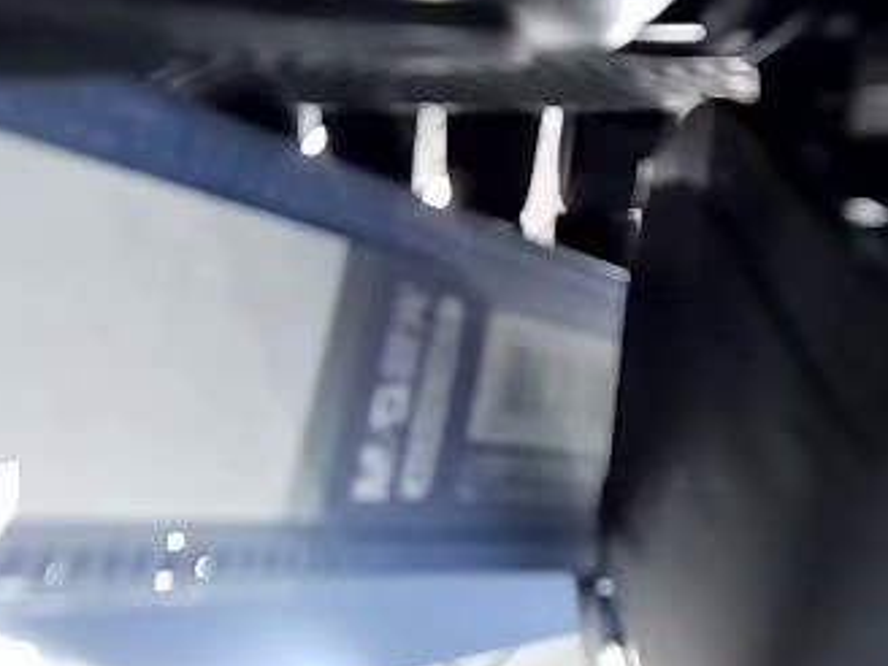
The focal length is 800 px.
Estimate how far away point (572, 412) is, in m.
0.10
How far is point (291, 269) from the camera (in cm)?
7.8
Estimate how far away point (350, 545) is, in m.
0.08
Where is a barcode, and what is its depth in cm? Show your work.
Pixel: (548, 377)
Opposite edges: (536, 449), (557, 326)
Size in the image = √((557 − 536)² + (449 − 326)²) = 125 px
Real size ≈ 1.4 cm
Distance = focal length × real size ÷ size in the image = 800 × 1.4 ÷ 125 = 9.0 cm
